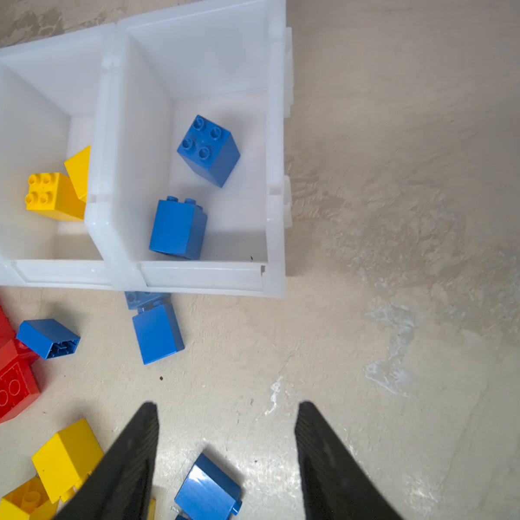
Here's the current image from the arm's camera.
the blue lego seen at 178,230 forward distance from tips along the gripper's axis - 148 millimetres
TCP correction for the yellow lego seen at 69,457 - left by 124 millimetres, down by 149 millimetres
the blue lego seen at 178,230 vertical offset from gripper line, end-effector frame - up by 3 millimetres
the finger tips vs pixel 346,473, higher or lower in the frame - higher
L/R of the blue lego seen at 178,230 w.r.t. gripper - left
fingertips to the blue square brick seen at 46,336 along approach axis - 135 millimetres
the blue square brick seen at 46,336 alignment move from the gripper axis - left by 154 millimetres, down by 84 millimetres
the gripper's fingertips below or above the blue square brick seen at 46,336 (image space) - below
